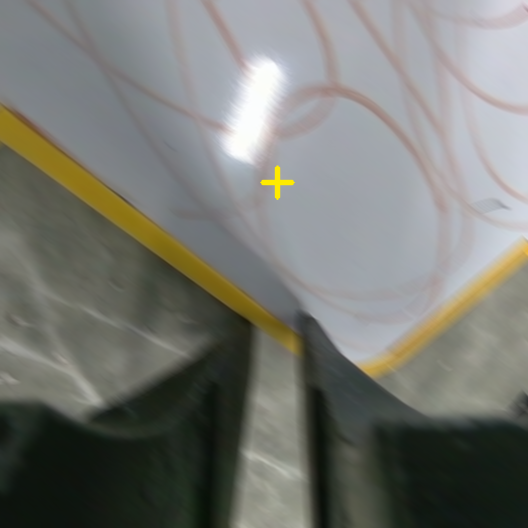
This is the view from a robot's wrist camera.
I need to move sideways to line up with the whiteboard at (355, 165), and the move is 1 inch right.
